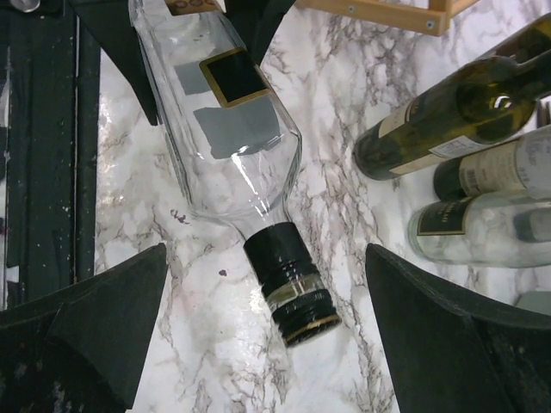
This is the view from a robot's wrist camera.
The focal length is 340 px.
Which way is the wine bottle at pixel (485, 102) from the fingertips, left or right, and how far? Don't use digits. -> One hundred seventy-two millimetres right
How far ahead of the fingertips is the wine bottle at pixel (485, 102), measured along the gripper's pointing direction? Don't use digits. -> One hundred fifty-four millimetres
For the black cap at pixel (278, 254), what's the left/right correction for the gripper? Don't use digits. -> Six millimetres right
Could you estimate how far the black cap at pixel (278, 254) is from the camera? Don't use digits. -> One hundred fifty-three millimetres
